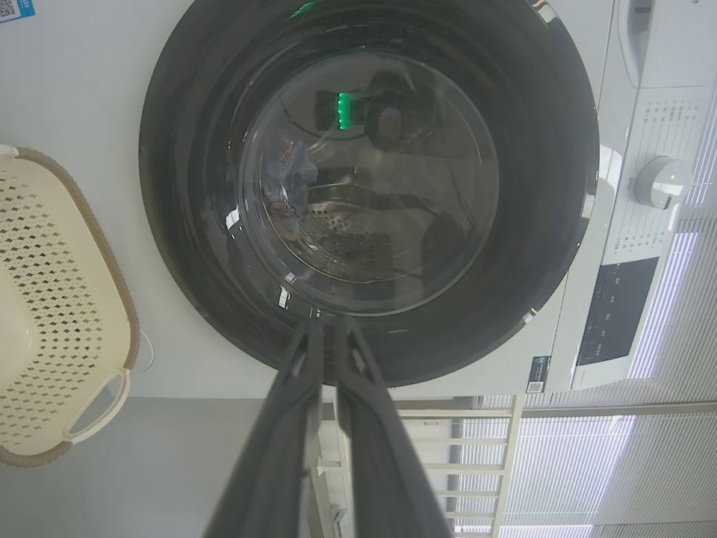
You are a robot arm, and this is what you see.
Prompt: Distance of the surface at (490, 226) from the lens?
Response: ~452mm.

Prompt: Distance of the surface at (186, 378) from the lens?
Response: ~538mm.

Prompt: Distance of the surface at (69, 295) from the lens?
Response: ~457mm.

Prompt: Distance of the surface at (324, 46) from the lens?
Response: ~391mm.

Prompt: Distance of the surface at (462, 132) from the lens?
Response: ~426mm.

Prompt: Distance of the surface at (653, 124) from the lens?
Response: ~427mm.

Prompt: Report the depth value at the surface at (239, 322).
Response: ~466mm.

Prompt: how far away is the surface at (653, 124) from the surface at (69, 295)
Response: ~750mm.

